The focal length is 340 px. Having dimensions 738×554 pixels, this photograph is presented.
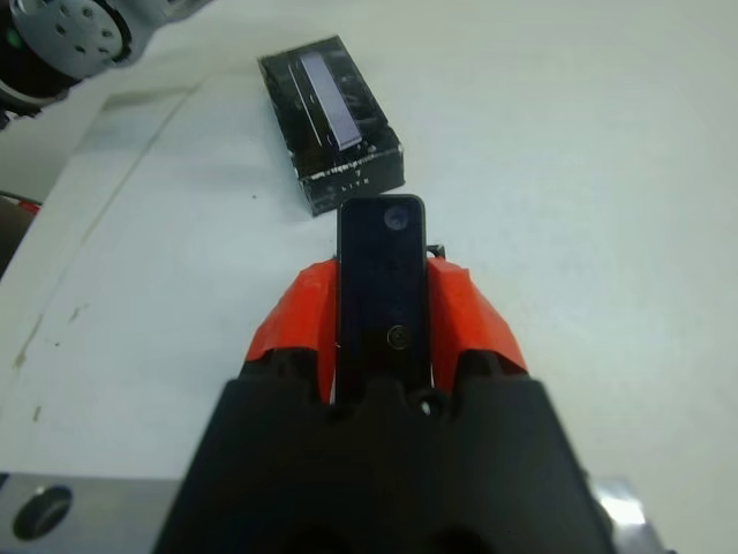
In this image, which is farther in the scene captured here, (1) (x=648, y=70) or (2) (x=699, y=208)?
(1) (x=648, y=70)

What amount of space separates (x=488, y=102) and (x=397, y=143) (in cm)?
8.5

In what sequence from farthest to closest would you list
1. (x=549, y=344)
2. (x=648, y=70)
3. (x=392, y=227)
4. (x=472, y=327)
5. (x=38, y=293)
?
(x=648, y=70) > (x=38, y=293) > (x=549, y=344) > (x=392, y=227) > (x=472, y=327)

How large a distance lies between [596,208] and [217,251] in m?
0.194

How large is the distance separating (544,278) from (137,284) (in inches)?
7.80

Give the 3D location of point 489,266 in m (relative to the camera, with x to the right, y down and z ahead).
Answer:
(0.051, -0.015, 0.162)

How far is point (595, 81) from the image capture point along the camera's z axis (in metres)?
0.213

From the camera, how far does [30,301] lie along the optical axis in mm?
174

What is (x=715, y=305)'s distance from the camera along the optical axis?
0.473ft

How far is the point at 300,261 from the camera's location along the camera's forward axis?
17.1 centimetres

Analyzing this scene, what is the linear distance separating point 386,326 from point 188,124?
0.217 meters

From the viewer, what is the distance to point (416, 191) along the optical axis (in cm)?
18.5

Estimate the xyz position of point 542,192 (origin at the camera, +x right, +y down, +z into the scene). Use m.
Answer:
(0.084, -0.055, 0.178)

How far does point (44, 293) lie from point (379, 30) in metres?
0.277

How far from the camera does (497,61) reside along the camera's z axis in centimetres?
22.9

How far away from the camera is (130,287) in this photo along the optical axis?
0.173 m

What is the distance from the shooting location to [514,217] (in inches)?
6.78

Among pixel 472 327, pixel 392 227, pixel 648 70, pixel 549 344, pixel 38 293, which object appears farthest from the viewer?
pixel 648 70

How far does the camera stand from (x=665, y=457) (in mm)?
122

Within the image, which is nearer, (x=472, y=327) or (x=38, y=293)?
(x=472, y=327)

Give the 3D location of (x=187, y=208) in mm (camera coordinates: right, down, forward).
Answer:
(-109, -51, 194)

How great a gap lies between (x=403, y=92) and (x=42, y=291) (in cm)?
23.6

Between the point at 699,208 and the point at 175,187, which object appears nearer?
the point at 699,208
